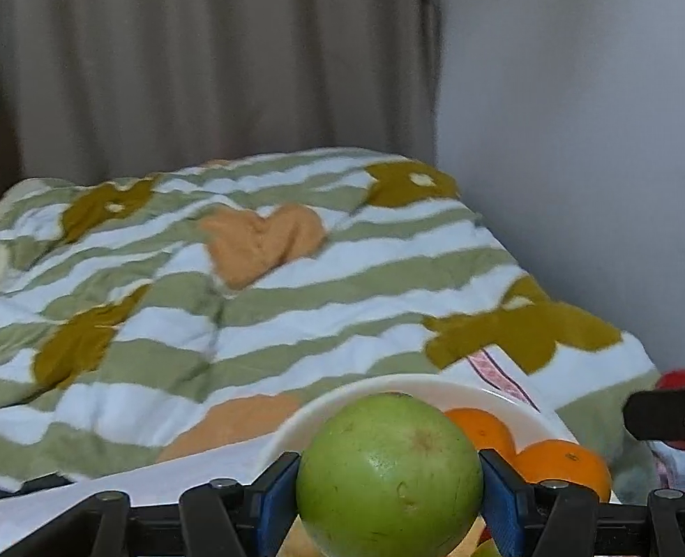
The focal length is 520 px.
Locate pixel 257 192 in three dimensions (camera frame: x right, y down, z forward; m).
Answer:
(-0.176, -0.177, 1.059)

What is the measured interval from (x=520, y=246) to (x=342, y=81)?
0.661m

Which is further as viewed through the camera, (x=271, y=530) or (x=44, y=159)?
(x=44, y=159)

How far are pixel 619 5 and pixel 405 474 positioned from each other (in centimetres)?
81.6

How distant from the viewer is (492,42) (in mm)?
987

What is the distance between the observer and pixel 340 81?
134.2 cm

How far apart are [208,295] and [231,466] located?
44.7 centimetres

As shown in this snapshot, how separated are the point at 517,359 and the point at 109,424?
0.454 meters

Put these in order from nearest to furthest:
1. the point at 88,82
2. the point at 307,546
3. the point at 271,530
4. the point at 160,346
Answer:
the point at 271,530 < the point at 307,546 < the point at 160,346 < the point at 88,82

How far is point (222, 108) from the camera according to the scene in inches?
49.88

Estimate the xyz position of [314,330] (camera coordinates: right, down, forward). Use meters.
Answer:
(-0.039, 0.071, 0.714)

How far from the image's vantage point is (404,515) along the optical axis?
0.110 metres

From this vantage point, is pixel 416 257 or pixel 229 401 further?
pixel 416 257

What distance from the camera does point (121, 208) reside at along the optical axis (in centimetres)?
104.9

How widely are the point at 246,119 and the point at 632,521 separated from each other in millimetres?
1349

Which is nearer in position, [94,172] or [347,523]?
[347,523]

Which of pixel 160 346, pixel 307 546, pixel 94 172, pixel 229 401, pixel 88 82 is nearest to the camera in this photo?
pixel 307 546

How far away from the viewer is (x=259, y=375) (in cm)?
63.9

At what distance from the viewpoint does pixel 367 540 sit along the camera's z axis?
11.1 centimetres

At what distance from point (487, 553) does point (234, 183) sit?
996mm

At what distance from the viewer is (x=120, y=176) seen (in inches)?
51.00

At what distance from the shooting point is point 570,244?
90.2cm

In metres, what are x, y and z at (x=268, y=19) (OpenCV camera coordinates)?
(-0.192, -0.639, 1.169)
